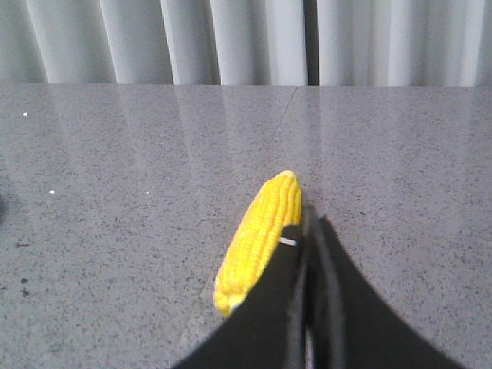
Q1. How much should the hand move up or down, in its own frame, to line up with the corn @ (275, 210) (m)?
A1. down: 0.126 metres

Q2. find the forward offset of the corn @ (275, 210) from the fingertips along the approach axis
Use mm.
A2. approx. 241 millimetres

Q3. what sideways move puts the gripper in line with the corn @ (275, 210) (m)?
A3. left: 0.026 metres

